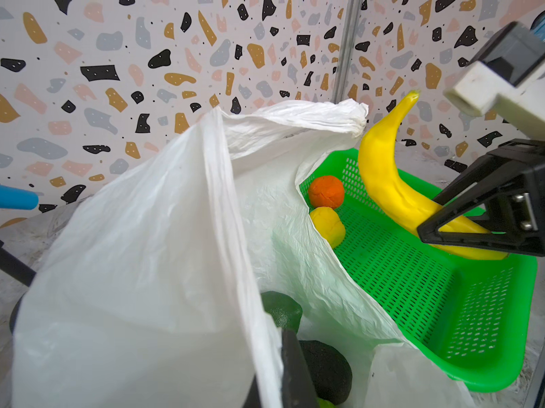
Estimate the true distance between point [411, 54] and point [448, 123].
(a) 0.124 m
(b) 0.335 m
(c) 0.075 m
(d) 0.204 m
Answer: (d)
Work out how far point [410, 216] is from the camera's viewpoint.
(a) 0.296 m
(b) 0.449 m
(c) 0.196 m
Answer: (c)
For point [448, 123] and point [538, 251], whose distance to the camera is larger?
(a) point [538, 251]
(b) point [448, 123]
Answer: (b)
distance point [411, 161] and point [538, 251]
(a) 0.500 m
(b) 0.323 m
Answer: (a)
I'd like the distance from the camera to point [330, 273].
(a) 0.123 m
(b) 0.060 m
(c) 0.249 m
Answer: (c)
